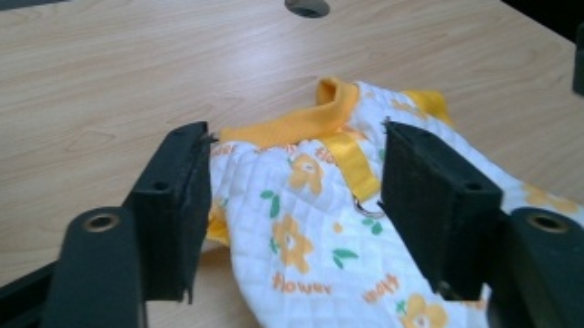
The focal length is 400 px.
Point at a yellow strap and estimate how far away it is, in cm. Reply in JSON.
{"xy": [341, 145], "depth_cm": 24.7}
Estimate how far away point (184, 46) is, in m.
0.344
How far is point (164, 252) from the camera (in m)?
0.072
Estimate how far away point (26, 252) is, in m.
0.206
